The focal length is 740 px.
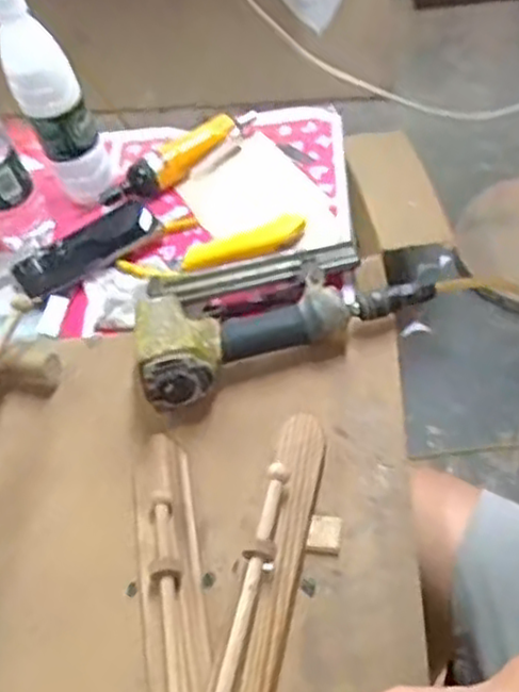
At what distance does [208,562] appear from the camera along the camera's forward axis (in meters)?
0.579

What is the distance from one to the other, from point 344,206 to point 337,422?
0.876 ft

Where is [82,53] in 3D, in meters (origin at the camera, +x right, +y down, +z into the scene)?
(-0.428, -0.706, 1.982)

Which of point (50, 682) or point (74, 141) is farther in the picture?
point (74, 141)

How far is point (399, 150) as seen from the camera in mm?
1384

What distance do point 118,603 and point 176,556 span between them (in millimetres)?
61

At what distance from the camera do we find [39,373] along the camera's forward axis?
27.64 inches

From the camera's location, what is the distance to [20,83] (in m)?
0.788

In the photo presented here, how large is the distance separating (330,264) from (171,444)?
237mm

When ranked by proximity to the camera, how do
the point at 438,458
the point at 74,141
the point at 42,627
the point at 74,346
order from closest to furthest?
the point at 42,627 → the point at 74,346 → the point at 74,141 → the point at 438,458

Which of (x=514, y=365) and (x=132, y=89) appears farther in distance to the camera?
(x=132, y=89)

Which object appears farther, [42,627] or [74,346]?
[74,346]

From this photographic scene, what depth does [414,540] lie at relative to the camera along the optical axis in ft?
1.876

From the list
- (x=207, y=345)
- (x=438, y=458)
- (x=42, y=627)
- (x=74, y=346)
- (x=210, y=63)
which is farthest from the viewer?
(x=210, y=63)

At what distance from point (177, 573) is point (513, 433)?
91.1 centimetres

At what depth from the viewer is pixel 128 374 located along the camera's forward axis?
0.692 meters

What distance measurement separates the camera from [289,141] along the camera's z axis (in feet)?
2.939

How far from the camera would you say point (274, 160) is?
0.886 metres

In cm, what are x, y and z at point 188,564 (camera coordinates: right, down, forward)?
(-5.6, 17.2, 57.0)

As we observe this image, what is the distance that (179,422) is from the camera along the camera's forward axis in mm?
667

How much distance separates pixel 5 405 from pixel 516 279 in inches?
40.38

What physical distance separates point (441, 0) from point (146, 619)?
5.955 ft

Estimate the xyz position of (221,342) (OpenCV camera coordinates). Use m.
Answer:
(-0.033, -0.001, 0.663)
